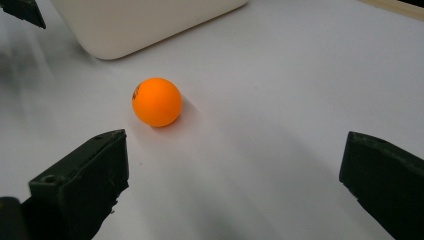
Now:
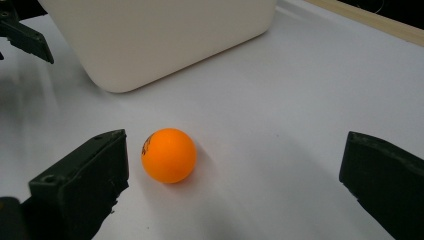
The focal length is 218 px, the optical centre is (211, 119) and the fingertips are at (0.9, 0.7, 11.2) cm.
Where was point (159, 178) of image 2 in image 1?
[148, 121]
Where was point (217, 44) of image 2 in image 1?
[201, 13]
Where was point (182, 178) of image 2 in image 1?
[169, 122]
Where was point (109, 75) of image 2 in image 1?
[100, 40]
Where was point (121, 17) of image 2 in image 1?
out of view
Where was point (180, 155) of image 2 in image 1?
[167, 101]
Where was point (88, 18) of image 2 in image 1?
out of view
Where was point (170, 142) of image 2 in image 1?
[157, 90]
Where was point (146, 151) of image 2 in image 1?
[136, 96]
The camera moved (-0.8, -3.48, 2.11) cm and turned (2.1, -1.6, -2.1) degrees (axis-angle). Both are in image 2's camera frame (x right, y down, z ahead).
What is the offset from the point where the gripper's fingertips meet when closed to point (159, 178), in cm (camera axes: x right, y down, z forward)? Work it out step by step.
In image 1: (148, 121)
Lens distortion: small
Corrected for the turn = (148, 121) rotated by (-2.1, 1.6, 2.1) degrees = (154, 127)
Parallax in y = 127 - 178 = -51 px
Pixels from centre = 127 - 119 = 8 px
Depth = (focal length * move down - pixels from centre * move ahead) / parallax = (218 * (-3.48) - 8 * 2.11) / (-51) = (-758.64 - 16.88) / (-51) = -775.52 / (-51) = 15.2 cm
Right of the camera = (x - centre x) * depth / focal length = (159 - 211) * 15.2 / 218 = -3.6 cm
Down from the camera = (y - centre y) * depth / focal length = (178 - 119) * 15.2 / 218 = 4.1 cm
Offset = (right, down, depth) - fingertips = (-3.6, 4.1, 15.2) - (0.9, 0.7, 11.2) = (-4.5, 3.4, 4.0) cm
Between the fingers? no
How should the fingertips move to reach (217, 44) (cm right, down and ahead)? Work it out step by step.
In image 1: (201, 13)
Lens distortion: small
Corrected for the turn = (201, 13) rotated by (-2.1, 1.6, 2.1) degrees = (211, 23)
Parallax in y = 23 - 44 = -21 px
Pixels from centre = 23 - 119 = -96 px
Depth = (focal length * move down - pixels from centre * move ahead) / parallax = (218 * (-3.48) - (-96) * 2.11) / (-21) = (-758.64 - (-202.56)) / (-21) = -556.08 / (-21) = 26.5 cm
Right of the camera = (x - centre x) * depth / focal length = (217 - 211) * 26.5 / 218 = 0.7 cm
Down from the camera = (y - centre y) * depth / focal length = (44 - 119) * 26.5 / 218 = -9.1 cm
Offset = (right, down, depth) - fingertips = (0.7, -9.1, 26.5) - (0.9, 0.7, 11.2) = (-0.2, -9.8, 15.3) cm
Between the fingers? no
